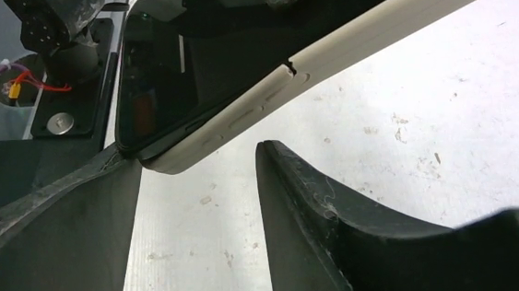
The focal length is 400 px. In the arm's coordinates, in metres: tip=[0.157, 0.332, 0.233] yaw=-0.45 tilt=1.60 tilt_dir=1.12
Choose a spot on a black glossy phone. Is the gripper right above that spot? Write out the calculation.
Black glossy phone: at (206, 38)
Going straight down, the gripper lands at: (197, 148)
Offset right in the picture ~ 0.005 m
Offset up in the picture ~ 0.005 m
Picture right, in the arm's axes = (cos(yaw), sin(yaw)) = (cos(-0.45), sin(-0.45)) = (0.900, -0.435)
Picture up, in the arm's axes = (-sin(yaw), cos(yaw)) = (0.435, 0.900)
Move = offset right * picture right + offset up * picture up = 0.005 * (0.900, -0.435) + 0.005 * (0.435, 0.900) = (0.007, 0.002) m
New position = tip + move = (0.157, 0.332) + (0.007, 0.002) = (0.164, 0.334) m
Distance to move = sqrt(0.007**2 + 0.002**2) = 0.007 m
Lined up (within 0.02 m)? 0.007 < 0.02, so yes
